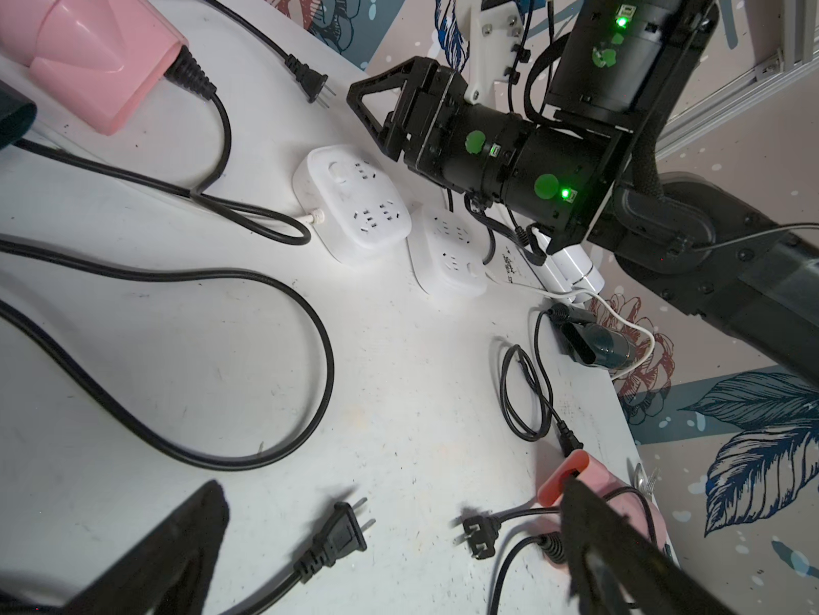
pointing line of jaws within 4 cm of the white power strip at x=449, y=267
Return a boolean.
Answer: False
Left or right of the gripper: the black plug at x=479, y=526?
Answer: Right
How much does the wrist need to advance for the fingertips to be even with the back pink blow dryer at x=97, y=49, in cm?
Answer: 15.8 cm
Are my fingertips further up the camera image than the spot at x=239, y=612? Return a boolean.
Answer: True
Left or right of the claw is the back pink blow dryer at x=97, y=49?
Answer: Left
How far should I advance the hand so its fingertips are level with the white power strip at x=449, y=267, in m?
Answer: 0.271 m
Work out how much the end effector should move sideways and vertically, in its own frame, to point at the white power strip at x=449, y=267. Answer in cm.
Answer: Right 6.1 cm; down 4.5 cm
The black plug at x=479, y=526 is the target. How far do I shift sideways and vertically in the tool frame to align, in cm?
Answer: Right 7.2 cm; down 19.0 cm
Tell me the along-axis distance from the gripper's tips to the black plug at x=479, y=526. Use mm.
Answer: 110 mm
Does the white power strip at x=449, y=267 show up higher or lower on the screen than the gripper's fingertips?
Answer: Higher
